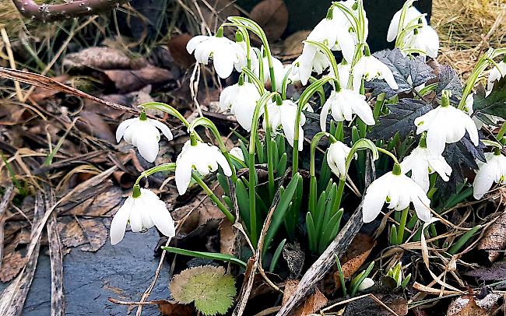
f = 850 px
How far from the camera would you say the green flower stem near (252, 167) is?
about 409 mm
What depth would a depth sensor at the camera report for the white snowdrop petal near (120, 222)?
about 386 mm
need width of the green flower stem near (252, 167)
about 3 mm
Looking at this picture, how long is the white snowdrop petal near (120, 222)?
about 22 mm
